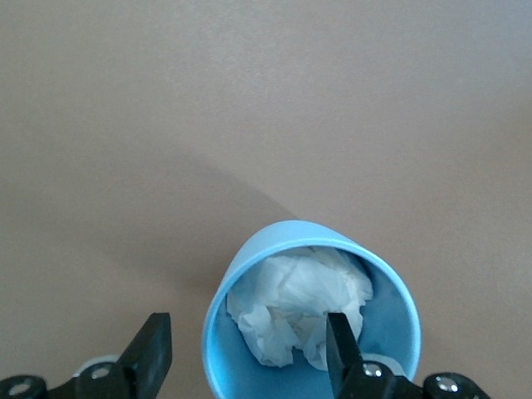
[request] The cup: nearer than 2 cm to the end effector's fingertips?
[reply] No.
